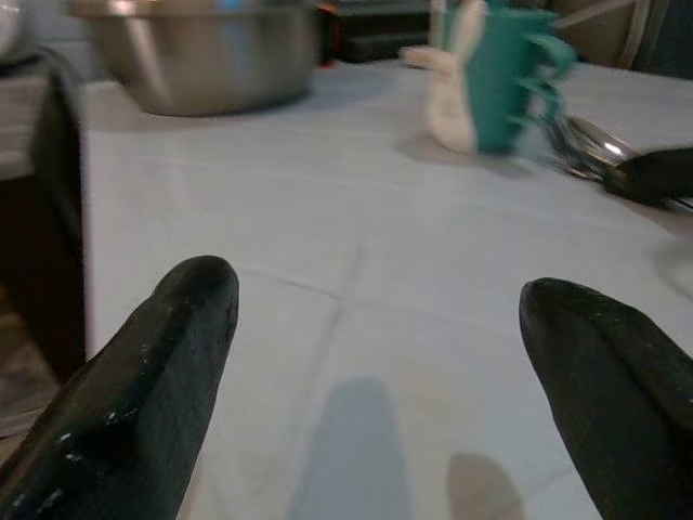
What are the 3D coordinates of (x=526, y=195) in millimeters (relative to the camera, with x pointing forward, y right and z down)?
(269, 109, -39)

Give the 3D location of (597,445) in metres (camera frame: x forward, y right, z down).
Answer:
(0.073, 0.041, 0.031)

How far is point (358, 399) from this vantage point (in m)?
0.142

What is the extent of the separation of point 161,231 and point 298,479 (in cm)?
16.5

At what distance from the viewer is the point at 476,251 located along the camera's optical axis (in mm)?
215

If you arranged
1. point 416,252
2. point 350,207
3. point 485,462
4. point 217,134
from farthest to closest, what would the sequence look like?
point 217,134
point 350,207
point 416,252
point 485,462

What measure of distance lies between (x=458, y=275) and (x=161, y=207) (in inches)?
7.01

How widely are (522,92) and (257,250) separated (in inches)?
8.01

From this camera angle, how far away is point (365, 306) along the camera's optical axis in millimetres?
181

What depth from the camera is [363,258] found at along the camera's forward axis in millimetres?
211

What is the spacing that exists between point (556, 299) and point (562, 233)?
161mm

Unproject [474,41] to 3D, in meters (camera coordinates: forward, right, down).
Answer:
(0.279, 0.080, -0.139)

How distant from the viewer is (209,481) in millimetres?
119

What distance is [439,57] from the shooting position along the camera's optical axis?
309 millimetres

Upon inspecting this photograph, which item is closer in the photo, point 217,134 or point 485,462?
point 485,462

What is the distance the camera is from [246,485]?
11.8 centimetres

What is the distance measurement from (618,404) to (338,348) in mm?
105

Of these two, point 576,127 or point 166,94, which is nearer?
point 576,127

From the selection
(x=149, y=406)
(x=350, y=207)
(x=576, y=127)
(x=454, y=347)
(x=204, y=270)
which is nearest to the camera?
(x=149, y=406)

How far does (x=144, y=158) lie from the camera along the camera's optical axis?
1.109 feet

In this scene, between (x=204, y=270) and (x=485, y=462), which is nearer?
(x=204, y=270)

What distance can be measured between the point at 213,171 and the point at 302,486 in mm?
244

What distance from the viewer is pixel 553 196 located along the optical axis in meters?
0.268
